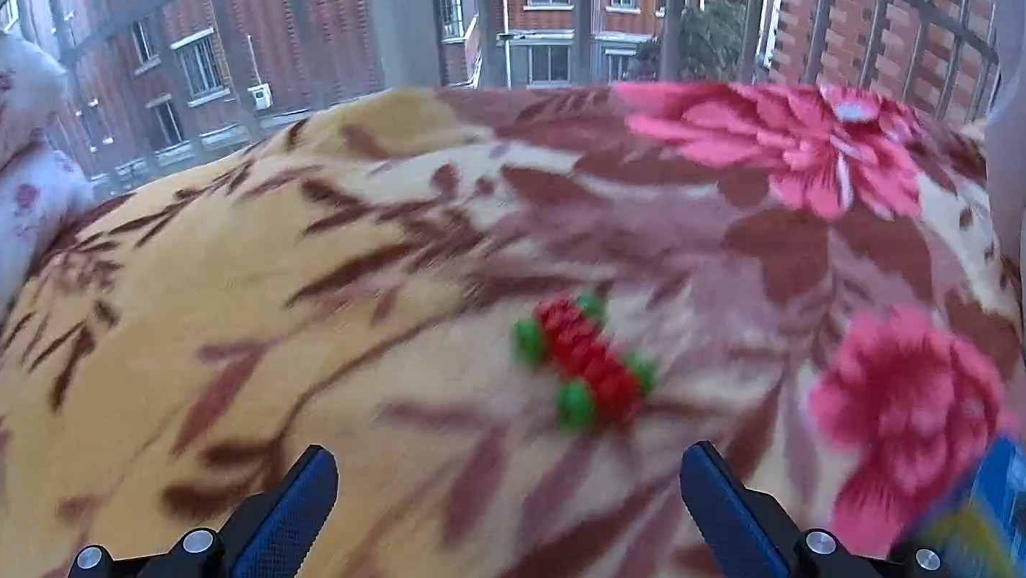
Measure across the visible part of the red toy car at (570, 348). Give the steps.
True size ≈ 6.4 cm
Endpoints: (537, 305), (627, 421)
Size in the image = √((627 − 537)² + (421 − 305)²) = 147 px
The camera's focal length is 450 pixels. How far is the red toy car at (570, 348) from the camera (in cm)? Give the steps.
Distance = focal length × true size / size in the image = 450 × 6.4 / 147 = 19.6 cm
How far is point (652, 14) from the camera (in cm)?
40.8
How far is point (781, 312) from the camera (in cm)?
21.5
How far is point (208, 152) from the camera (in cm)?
50.0
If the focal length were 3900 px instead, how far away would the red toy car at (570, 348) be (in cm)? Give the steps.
Distance = focal length × true size / size in the image = 3900 × 6.4 / 147 = 169.8 cm
